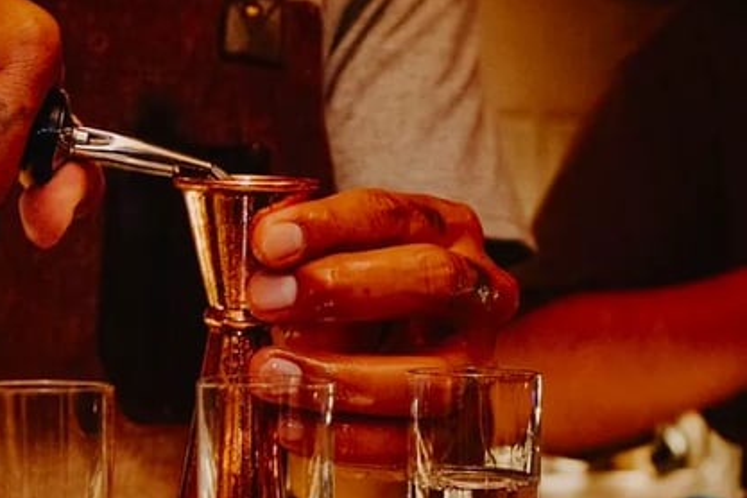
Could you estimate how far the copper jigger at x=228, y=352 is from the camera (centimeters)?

68.1 centimeters

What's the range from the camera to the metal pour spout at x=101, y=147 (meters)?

0.703 meters

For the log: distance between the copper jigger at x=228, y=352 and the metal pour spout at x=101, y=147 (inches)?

2.8 inches

